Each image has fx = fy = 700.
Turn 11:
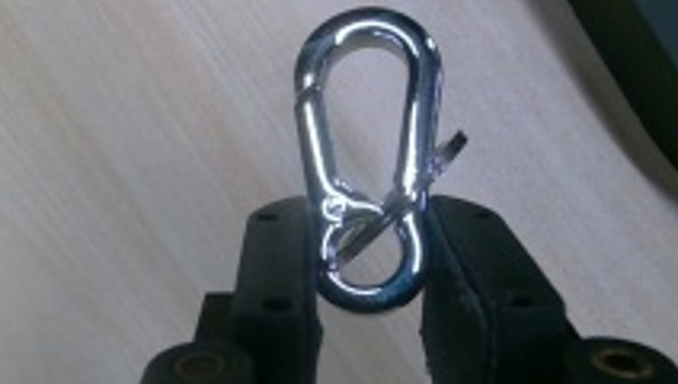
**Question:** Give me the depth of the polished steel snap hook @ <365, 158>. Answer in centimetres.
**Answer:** Estimated at 16.8 cm.

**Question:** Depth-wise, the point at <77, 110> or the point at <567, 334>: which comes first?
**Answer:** That's the point at <567, 334>.

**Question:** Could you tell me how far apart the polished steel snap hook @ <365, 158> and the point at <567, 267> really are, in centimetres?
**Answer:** My estimate is 5.4 cm.

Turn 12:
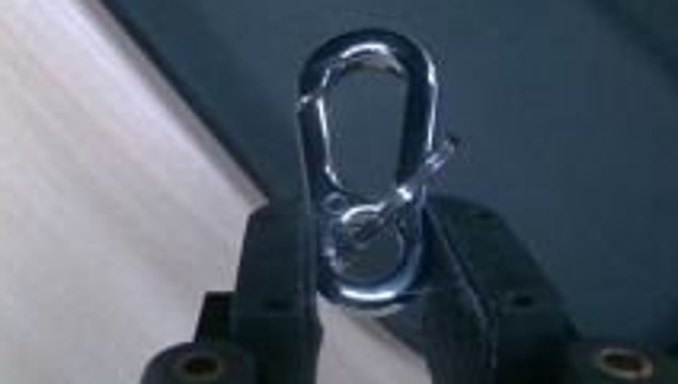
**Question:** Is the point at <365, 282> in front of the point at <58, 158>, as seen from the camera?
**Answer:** yes

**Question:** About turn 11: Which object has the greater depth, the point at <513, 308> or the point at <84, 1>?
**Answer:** The point at <84, 1>, by depth.

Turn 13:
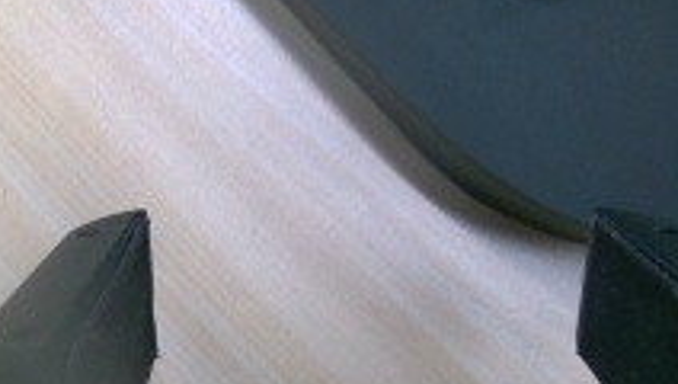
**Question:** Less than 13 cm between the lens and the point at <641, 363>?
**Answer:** yes

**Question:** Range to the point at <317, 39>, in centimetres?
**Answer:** The point at <317, 39> sits about 17.1 cm away.

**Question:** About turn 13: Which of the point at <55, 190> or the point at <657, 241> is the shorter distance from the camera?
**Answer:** The point at <657, 241>, it seems.

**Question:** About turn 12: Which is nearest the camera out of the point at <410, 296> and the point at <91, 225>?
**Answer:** The nearer one is the point at <410, 296>.

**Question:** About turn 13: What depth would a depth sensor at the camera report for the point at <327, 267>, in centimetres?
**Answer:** The camera is 16.5 cm from the point at <327, 267>.

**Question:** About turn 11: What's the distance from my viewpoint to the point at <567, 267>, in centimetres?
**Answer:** It's about 16.7 cm away.

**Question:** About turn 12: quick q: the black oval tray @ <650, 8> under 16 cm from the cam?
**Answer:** no

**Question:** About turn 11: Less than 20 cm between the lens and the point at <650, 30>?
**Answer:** yes

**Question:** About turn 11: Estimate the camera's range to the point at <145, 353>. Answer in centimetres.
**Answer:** 16.8 cm or so.

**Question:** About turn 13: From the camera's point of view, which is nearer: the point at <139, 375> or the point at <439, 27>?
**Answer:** Looks like the point at <139, 375>.

